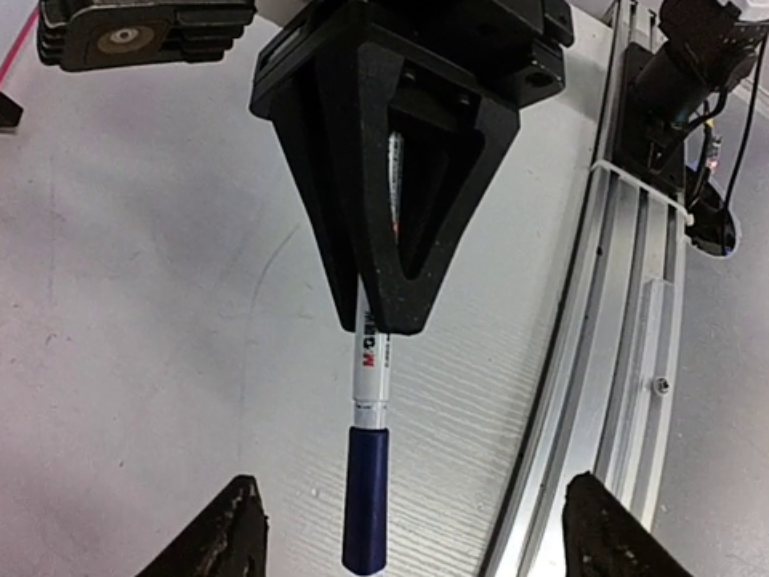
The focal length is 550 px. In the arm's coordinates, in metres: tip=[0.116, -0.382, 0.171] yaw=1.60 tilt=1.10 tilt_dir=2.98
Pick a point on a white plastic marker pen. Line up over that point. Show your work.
White plastic marker pen: pixel (364, 532)
Going straight down, the gripper lands at: (360, 519)
Error right in the picture ≈ 0.002 m
Error up in the picture ≈ -0.004 m
Picture right, in the arm's axes = (cos(yaw), sin(yaw)) = (cos(1.60), sin(1.60)) = (-0.029, 1.000)
Picture up, in the arm's axes = (-sin(yaw), cos(yaw)) = (-1.000, -0.029)
Move = error right × picture right + error up × picture up = 0.002 × (-0.029, 1.000) + (-0.004) × (-1.000, -0.029) = (0.004, 0.002) m
Goal = tip + move = (0.116, -0.382) + (0.004, 0.002) = (0.120, -0.380) m
Length of the move = √(0.004² + 0.002²) = 0.004 m
Lined up before the move (within 0.02 m)? 0.004 < 0.02, so yes
